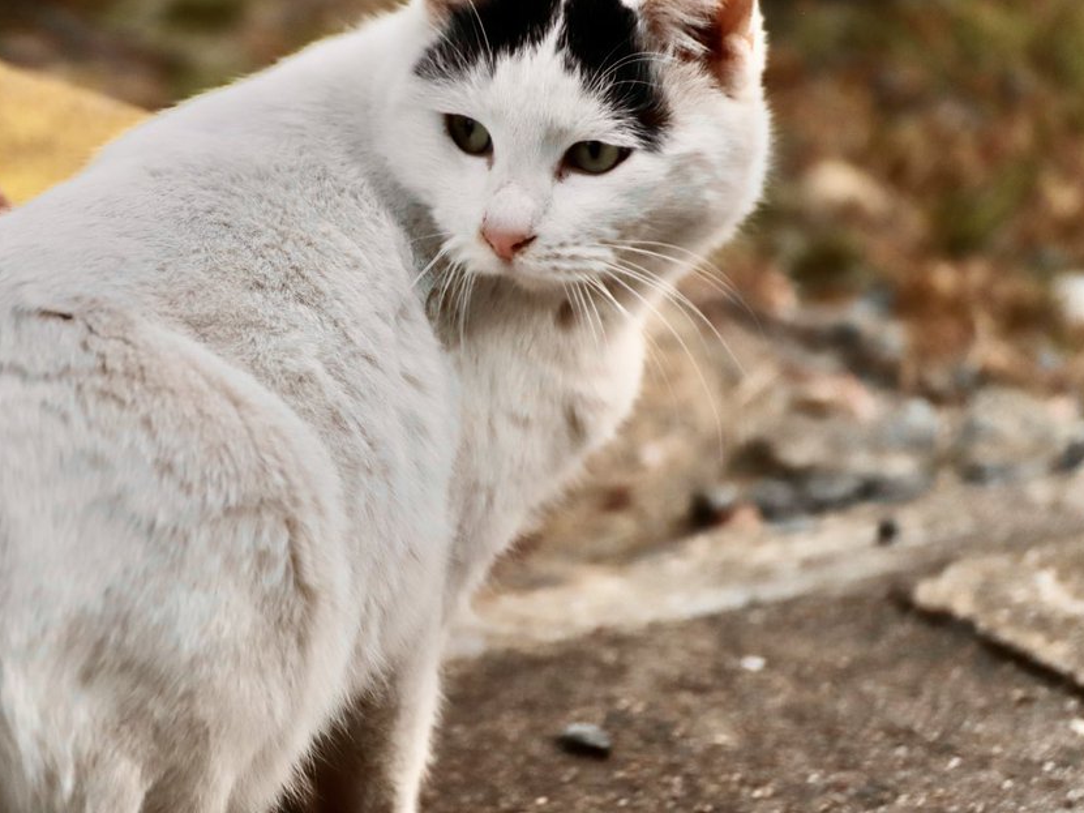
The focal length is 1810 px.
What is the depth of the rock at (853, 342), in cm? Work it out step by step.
Edges: (797, 309), (906, 374)
Real size ≈ 33.0 cm
Size in pixels = √((906 − 797)² + (374 − 309)²) = 127 px
Distance = focal length × real size / size in pixels = 1810 × 33.0 / 127 = 470.3 cm
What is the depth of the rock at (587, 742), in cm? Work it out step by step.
Edges: (555, 736), (612, 747)
Real size ≈ 8.4 cm
Size in pixels = √((612 − 555)² + (747 − 736)²) = 58 px
Distance = focal length × real size / size in pixels = 1810 × 8.4 / 58 = 262.1 cm
